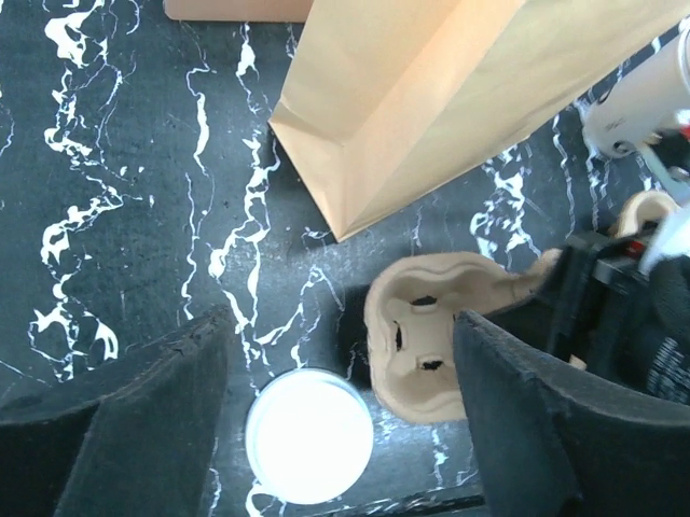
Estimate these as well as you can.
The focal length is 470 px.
- How far are pixel [159, 284] and pixel [70, 487] from each other?
a: 54 cm
b: 211 cm
c: 27 cm
d: 107 cm
- c
- Work out whether pixel [159, 284] or pixel [188, 401] is the more distant one.
a: pixel [188, 401]
b: pixel [159, 284]
- b
- Is pixel [463, 49] located more distant from the camera compared to pixel [110, 201]?
a: Yes
b: No
- b
- Of pixel [70, 487] and pixel [432, 413], which lies nearer to the camera?
a: pixel [432, 413]
b: pixel [70, 487]
- b
